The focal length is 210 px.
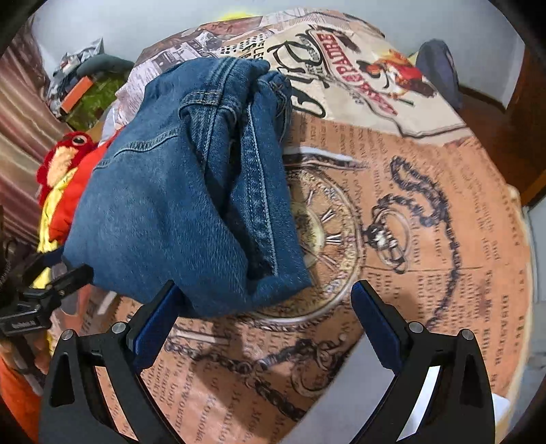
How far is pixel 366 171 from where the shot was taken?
0.178m

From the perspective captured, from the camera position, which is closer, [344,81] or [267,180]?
[267,180]

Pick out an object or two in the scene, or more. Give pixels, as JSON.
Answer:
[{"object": "jeans", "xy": [177, 205]}]

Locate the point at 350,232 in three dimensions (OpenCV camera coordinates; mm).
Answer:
(65, 5, 153)

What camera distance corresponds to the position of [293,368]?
11.4 centimetres

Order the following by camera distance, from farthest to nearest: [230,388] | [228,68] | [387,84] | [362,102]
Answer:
[387,84], [362,102], [228,68], [230,388]

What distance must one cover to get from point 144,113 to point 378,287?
0.291 m

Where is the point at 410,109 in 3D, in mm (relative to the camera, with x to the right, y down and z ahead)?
(211, -171, 218)

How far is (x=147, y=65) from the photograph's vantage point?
1.240 feet

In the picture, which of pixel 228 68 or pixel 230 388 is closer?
pixel 230 388

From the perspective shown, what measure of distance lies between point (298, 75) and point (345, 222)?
0.700 ft

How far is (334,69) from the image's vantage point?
10.94 inches

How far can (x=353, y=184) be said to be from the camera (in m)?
0.173

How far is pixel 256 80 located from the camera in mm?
144

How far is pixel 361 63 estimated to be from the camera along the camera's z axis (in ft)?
0.891

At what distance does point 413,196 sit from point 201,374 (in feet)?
0.743

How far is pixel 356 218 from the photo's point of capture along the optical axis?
15.8cm

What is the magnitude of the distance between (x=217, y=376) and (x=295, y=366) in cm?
5.4
